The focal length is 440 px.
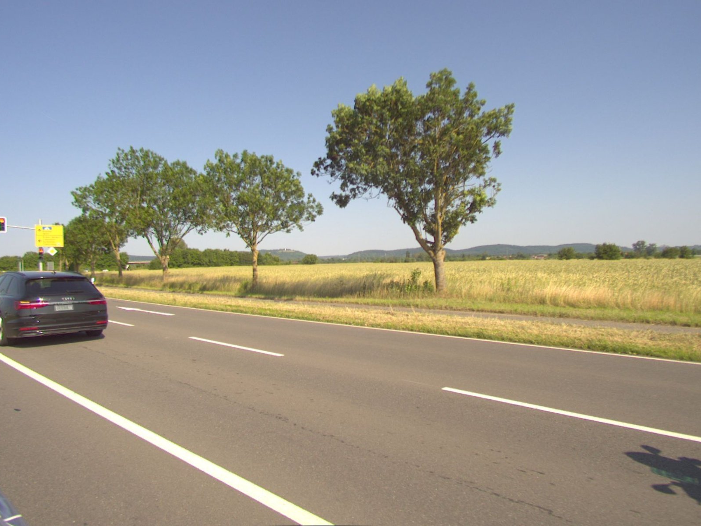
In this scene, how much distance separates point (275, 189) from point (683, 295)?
22.4 meters

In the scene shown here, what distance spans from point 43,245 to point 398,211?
36424mm

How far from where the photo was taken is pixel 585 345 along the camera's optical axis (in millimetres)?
8540

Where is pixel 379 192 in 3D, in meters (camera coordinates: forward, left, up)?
(21.96, -1.42, 3.42)

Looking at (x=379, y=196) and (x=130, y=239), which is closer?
(x=379, y=196)

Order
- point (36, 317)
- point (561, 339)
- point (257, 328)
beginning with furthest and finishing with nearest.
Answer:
point (257, 328) > point (561, 339) > point (36, 317)

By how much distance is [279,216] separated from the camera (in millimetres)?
30637

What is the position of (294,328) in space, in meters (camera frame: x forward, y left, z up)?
(11.04, 1.44, -1.61)

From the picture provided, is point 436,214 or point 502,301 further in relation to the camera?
point 436,214

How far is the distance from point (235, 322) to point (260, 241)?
18306mm

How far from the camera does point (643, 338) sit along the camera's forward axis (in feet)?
30.3

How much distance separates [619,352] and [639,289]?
10.7m

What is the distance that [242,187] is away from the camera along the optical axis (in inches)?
1101

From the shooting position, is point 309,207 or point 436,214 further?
point 309,207

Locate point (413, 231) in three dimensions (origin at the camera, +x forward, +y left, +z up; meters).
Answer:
(19.94, -2.83, 1.39)

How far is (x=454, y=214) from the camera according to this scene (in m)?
18.9

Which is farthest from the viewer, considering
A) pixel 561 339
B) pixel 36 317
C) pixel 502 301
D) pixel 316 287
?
pixel 316 287

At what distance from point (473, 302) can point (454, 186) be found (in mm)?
4855

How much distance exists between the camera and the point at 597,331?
33.7 feet

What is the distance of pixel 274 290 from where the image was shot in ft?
89.4

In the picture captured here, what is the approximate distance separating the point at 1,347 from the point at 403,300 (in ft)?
50.6

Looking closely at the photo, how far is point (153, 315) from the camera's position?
47.1 feet

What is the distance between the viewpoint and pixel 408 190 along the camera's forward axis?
1851cm
